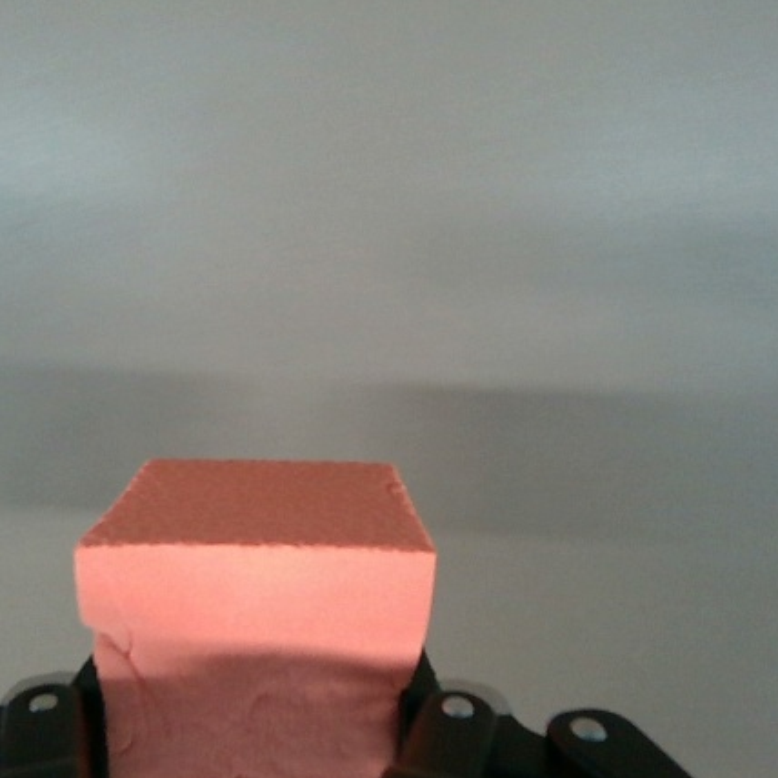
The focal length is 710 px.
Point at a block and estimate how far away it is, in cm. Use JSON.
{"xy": [255, 593], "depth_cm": 12.1}
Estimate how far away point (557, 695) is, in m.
0.33
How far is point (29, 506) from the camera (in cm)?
32.2
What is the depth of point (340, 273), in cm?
28.5
